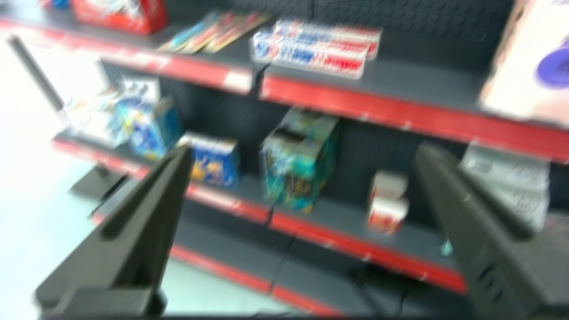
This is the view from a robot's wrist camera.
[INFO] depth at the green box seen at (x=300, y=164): 66.0 centimetres
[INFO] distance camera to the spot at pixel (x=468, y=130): 43.2 centimetres
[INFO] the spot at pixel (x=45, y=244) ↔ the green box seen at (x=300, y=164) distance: 109.8 centimetres
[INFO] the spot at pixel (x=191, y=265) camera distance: 107.7 centimetres
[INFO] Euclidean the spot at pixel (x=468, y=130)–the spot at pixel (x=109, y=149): 93.6 centimetres
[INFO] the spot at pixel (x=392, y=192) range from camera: 73.2 centimetres
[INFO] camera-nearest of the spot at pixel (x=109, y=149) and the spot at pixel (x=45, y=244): the spot at pixel (x=109, y=149)
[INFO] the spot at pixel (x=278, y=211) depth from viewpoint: 75.9 centimetres
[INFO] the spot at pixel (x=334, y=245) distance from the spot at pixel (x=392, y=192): 19.7 centimetres
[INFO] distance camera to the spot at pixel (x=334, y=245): 73.1 centimetres
